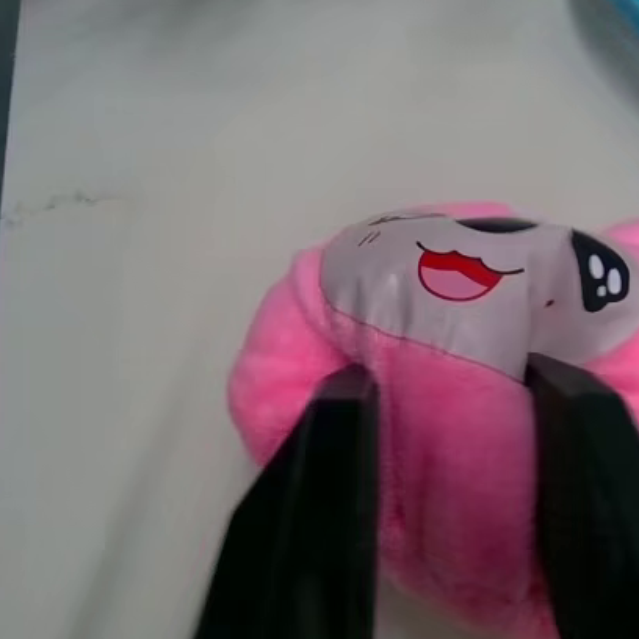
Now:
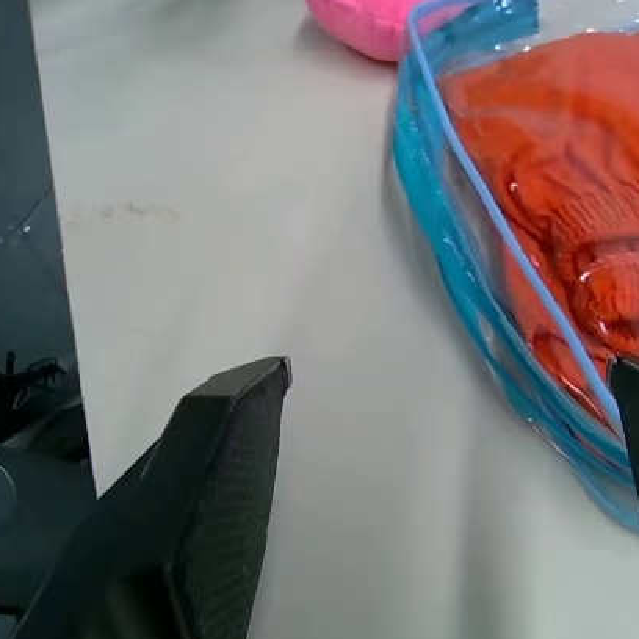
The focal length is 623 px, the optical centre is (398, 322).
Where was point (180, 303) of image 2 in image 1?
[131, 314]
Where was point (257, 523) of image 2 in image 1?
on the gripper
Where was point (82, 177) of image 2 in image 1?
[36, 163]
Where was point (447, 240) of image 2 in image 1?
moved
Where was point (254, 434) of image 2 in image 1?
on the gripper
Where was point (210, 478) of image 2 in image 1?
on the gripper
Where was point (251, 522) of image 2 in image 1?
on the gripper
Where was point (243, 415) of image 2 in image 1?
on the gripper
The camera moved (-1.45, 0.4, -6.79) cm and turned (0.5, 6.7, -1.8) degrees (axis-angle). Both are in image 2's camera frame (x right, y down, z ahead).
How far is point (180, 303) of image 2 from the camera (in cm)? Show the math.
In image 1: (131, 314)
Lens distortion: small
Without the rotation = (131, 314) rotated by (-0.5, -6.7, 1.8) degrees = (40, 309)
Disparity in x = 40 - 180 = -140 px
Pixels from centre = 40 - 398 = -358 px
Depth = (focal length * move right - pixels from centre * move ahead) / disparity = (623 * (-1.45) - (-358) * (-6.79)) / (-140) = (-903.35 - 2430.82) / (-140) = -3334.17 / (-140) = 23.8 cm
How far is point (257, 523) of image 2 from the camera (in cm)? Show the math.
In image 1: it moves with the camera, so can't triangulate
Estimated depth ~ 8.1 cm
